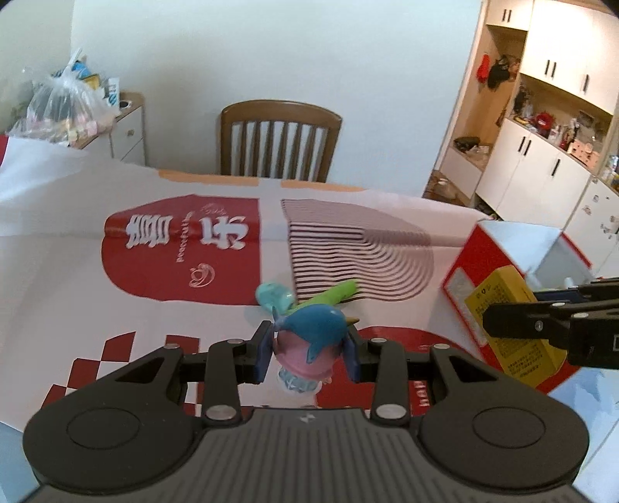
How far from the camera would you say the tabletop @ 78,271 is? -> Around 0.273 m
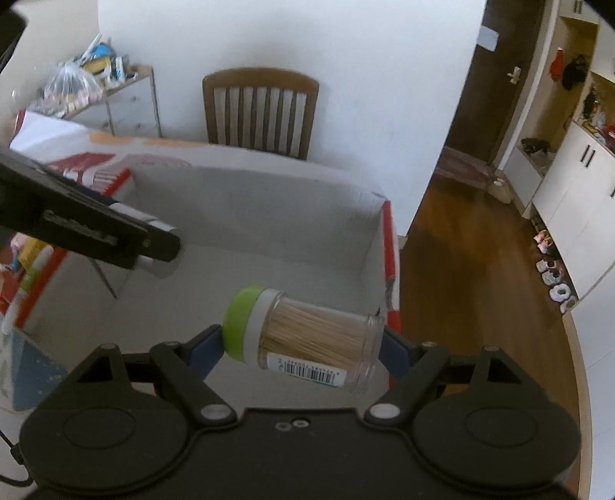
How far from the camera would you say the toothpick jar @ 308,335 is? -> Around 0.115 m
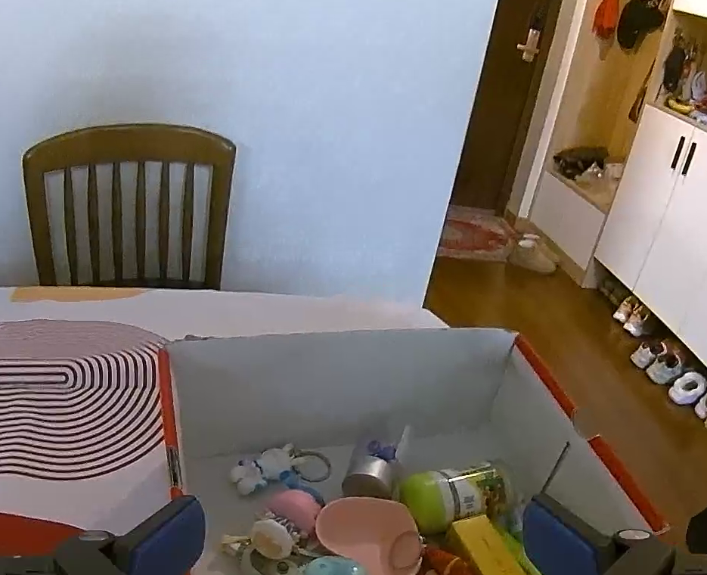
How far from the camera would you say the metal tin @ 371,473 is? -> Around 0.384 m
